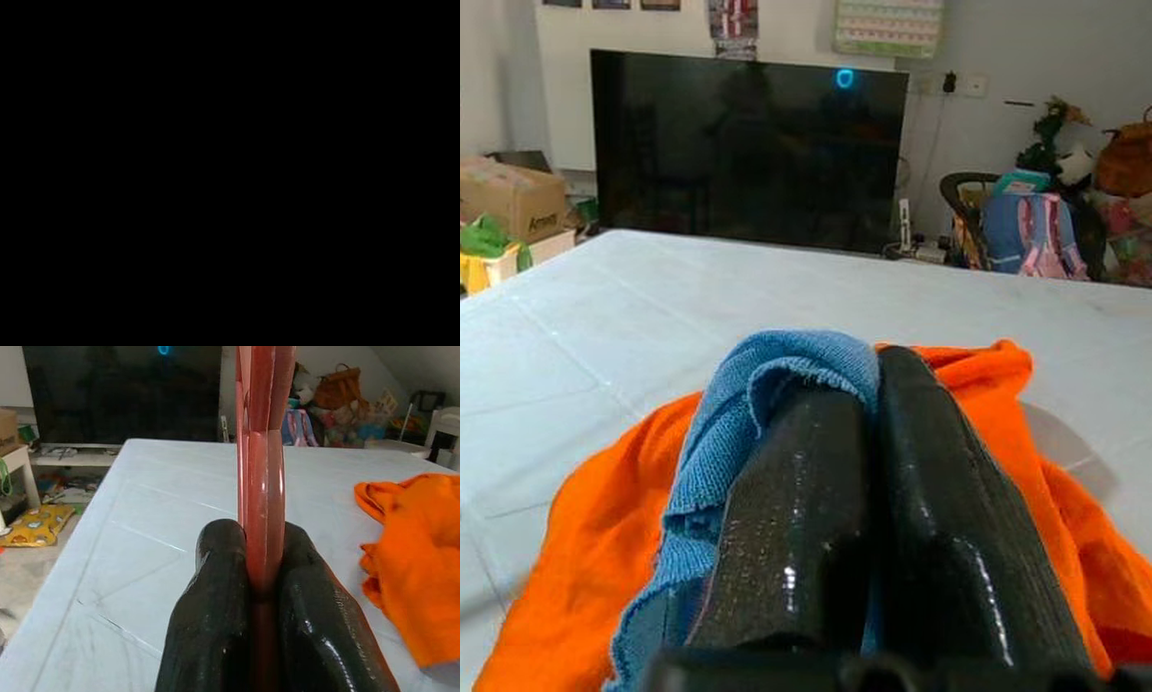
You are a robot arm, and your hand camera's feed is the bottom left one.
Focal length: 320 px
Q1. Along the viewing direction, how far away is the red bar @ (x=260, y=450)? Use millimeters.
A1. Somewhere near 73 mm.

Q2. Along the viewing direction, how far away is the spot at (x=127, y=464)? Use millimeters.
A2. Somewhere near 615 mm.

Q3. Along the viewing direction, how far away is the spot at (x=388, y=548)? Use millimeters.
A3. Somewhere near 266 mm.

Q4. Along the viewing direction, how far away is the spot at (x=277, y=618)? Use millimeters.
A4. Somewhere near 69 mm.

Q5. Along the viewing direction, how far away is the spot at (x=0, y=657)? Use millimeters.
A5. Somewhere near 217 mm.

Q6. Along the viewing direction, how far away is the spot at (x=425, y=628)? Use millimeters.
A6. Somewhere near 225 mm.

